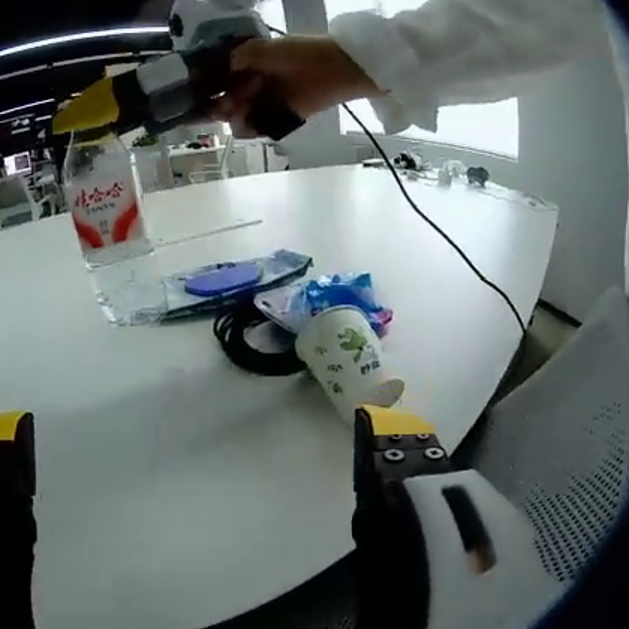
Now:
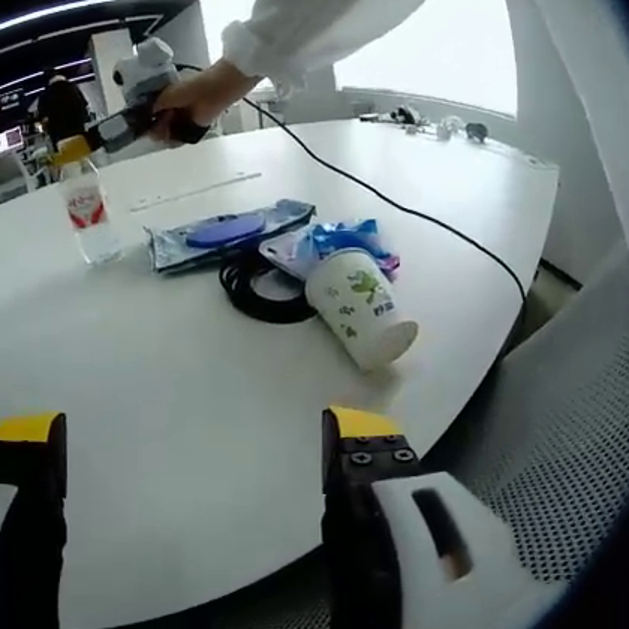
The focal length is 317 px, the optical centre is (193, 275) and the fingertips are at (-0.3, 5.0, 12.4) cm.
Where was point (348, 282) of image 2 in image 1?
[337, 339]
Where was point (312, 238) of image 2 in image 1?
[306, 293]
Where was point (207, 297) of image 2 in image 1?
[201, 346]
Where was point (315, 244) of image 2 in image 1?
[309, 300]
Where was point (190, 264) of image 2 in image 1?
[187, 311]
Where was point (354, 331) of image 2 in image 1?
[340, 388]
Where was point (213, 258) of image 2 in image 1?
[209, 306]
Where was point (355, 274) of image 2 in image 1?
[344, 332]
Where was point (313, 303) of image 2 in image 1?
[303, 358]
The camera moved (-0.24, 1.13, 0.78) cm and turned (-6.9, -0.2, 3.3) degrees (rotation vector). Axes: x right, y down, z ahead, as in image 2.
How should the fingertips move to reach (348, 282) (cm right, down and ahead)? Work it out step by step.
Match in image 1: (337, 339)
Lens distortion: too large to triangulate
Estimated depth ≈ 21.4 cm
Right of the camera ≈ 11.4 cm
Down from the camera ≈ 0.5 cm
From the fingertips = (right, down, depth) - fingertips = (11.4, 0.5, 21.4) - (-0.3, 5.0, 12.4) = (11.7, -4.5, 9.0) cm
Is that point where the fingertips would close? no
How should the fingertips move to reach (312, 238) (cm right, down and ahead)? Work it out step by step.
Match in image 1: (306, 293)
Lens distortion: too large to triangulate
Estimated depth ≈ 27.8 cm
Right of the camera ≈ 11.0 cm
Down from the camera ≈ -3.4 cm
From the fingertips = (right, down, depth) - fingertips = (11.0, -3.4, 27.8) - (-0.3, 5.0, 12.4) = (11.3, -8.4, 15.4) cm
Is that point where the fingertips would close? no
